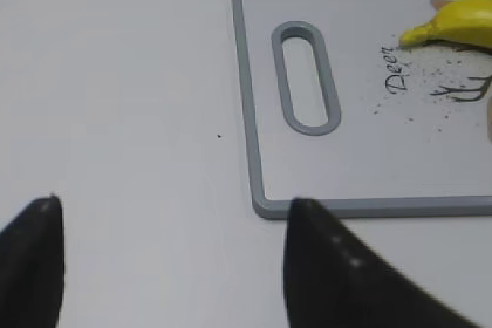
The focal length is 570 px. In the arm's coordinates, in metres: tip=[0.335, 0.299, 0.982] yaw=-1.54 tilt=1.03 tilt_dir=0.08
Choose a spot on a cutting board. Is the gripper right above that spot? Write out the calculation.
Cutting board: pixel (422, 131)
Going straight down, the gripper lands: below the image
Offset right in the image ≈ 0.155 m
Offset up in the image ≈ 0.173 m
Image right, in the arm's axes = (cos(yaw), sin(yaw)) = (cos(-1.54), sin(-1.54)) = (0.031, -1.000)
Image up, in the arm's axes = (-sin(yaw), cos(yaw)) = (1.000, 0.031)
Move = offset right * image right + offset up * image up = 0.155 * (0.031, -1.000) + 0.173 * (1.000, 0.031) = (0.178, -0.150) m
Target = tip + move = (0.335, 0.299) + (0.178, -0.150) = (0.513, 0.149) m
Length of the move = sqrt(0.178^2 + (-0.150)^2) = 0.233 m
Lined up (within 0.02 m)? 0.233 >= 0.02, so no
